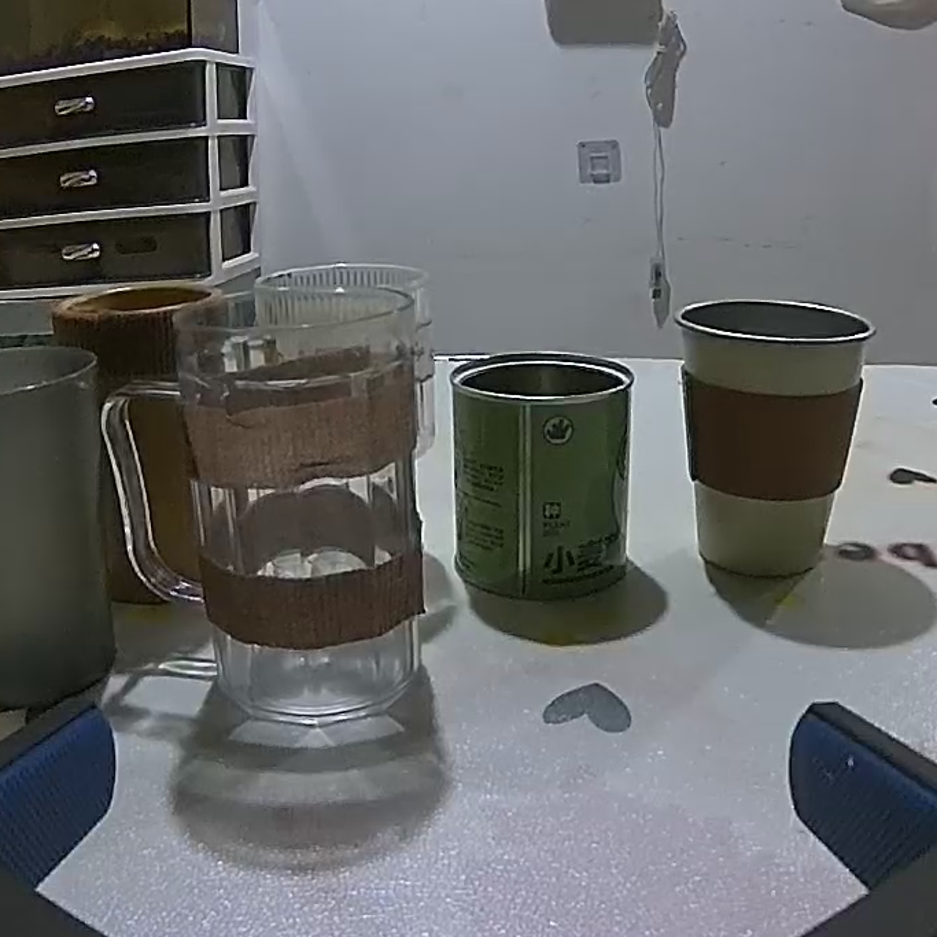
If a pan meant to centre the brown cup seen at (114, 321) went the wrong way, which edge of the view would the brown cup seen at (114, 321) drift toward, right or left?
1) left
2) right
1)
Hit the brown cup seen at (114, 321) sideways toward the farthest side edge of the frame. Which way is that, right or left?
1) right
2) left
1)
